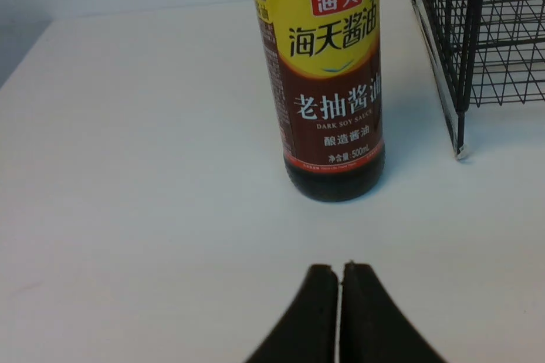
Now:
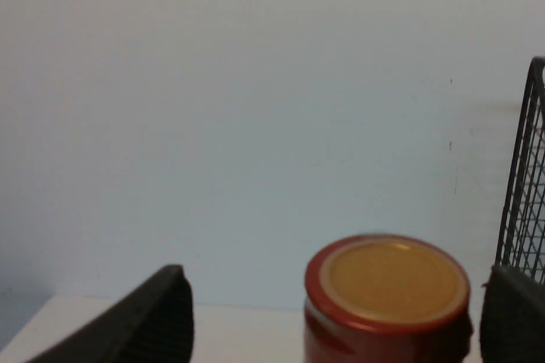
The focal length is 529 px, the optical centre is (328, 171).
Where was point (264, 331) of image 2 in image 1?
[233, 5]
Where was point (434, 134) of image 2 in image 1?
out of view
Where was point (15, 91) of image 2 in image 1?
out of view
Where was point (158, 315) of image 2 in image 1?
on the gripper
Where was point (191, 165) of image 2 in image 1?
out of view
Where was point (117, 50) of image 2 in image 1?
out of view
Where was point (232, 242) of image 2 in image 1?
out of view
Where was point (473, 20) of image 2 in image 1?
out of view
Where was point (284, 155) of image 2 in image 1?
out of view
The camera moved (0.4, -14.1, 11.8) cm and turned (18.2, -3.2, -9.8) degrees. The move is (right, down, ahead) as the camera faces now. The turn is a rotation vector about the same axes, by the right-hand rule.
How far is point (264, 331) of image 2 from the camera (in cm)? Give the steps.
Same point in image 1: (233, 5)
Lens distortion: small
Corrected for the turn = (233, 5) rotated by (-18.2, 3.2, 9.8) degrees = (281, 168)
Shift in y = 168 - 331 = -163 px
Pixels from centre = 168 - 171 = -3 px
Depth = (focal length × move down - pixels from centre × move ahead) / shift = (529 × (-14.1) - (-3) × 11.8) / (-163) = (-7458.9 - (-35.4)) / (-163) = -7423.5 / (-163) = 45.5 cm
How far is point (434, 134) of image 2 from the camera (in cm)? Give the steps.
Same point in image 1: out of view, so can't triangulate
Estimated depth ≈ 37.7 cm
